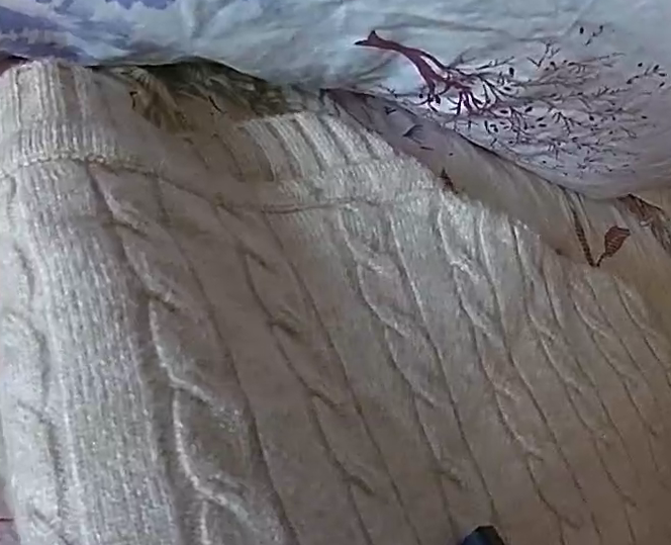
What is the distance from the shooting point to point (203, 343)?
10.2 cm

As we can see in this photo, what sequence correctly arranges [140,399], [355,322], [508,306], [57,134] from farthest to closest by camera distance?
[508,306] → [355,322] → [57,134] → [140,399]

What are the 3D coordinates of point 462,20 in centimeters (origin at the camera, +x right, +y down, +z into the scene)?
(3.2, -6.4, 14.5)

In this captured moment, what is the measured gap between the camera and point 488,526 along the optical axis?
11.3cm

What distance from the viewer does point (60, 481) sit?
3.19 inches

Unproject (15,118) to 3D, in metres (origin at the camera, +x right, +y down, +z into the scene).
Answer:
(-0.063, -0.034, 0.111)

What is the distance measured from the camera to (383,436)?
0.12m

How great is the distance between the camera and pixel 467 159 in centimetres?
23.9

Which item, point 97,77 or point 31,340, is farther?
point 97,77

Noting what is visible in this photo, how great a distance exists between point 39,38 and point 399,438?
0.395 ft

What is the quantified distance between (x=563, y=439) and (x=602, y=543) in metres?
0.03

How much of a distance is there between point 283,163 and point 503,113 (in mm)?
83

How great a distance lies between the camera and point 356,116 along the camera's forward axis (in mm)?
206

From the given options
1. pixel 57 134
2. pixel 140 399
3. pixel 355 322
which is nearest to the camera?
pixel 140 399

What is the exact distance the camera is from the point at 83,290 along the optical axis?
9.6cm

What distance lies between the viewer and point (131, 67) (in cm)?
15.7

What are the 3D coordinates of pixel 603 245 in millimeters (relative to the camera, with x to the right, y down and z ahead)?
(143, -19, 311)

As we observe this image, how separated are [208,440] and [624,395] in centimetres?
14.9

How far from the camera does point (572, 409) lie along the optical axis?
165 mm

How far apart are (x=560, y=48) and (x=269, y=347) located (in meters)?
0.11

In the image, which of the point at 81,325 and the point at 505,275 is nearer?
the point at 81,325

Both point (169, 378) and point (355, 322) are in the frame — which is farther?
point (355, 322)

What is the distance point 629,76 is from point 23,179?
16.4 cm
